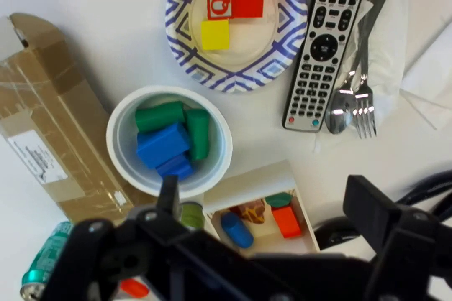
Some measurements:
(1) which one is more distant the box or the yellow block
Solution: the box
(2) Wider than 1.8 cm? I mean the yellow block.
Solution: yes
(3) Judging from the image, how far is the white bowl seen at (222, 167) from the yellow block seen at (215, 35) in centimeters?
Solution: 15.2 cm
